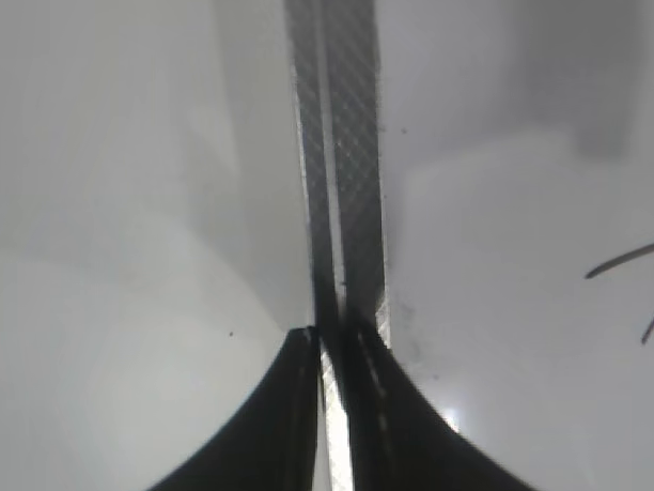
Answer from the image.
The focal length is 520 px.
**Question:** What depth does the camera see the surface at x=371, y=236 at? Measure in inches. Just the number.
**Answer:** 4.6

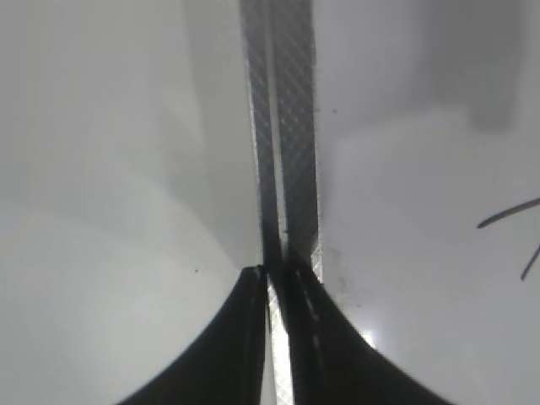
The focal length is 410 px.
**Question:** What depth does the camera see the surface at x=290, y=172 at? Measure in inches. Just the number.
**Answer:** 4.5

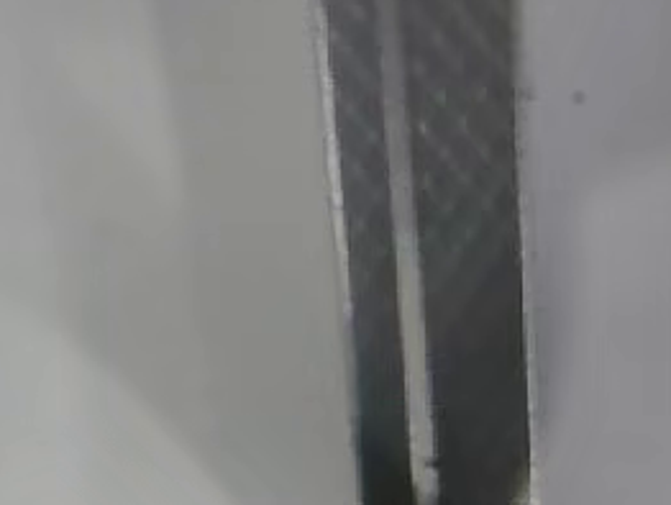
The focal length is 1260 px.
**Question:** What depth does the camera see the surface at x=26, y=360 at? Measure in inches. Just the number.
**Answer:** 4.8

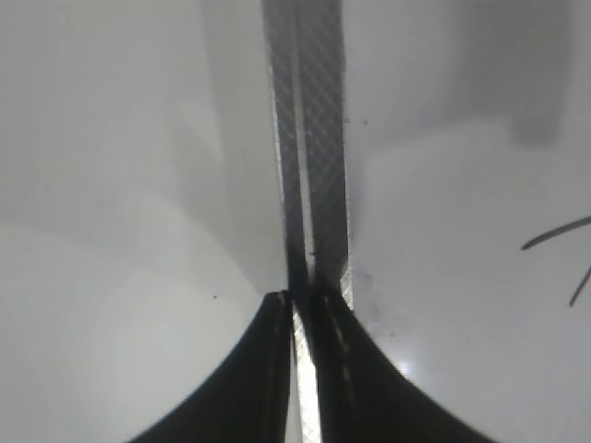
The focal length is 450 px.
**Question:** What depth does the camera see the surface at x=6, y=65 at? Measure in inches. Just the number.
**Answer:** 4.3

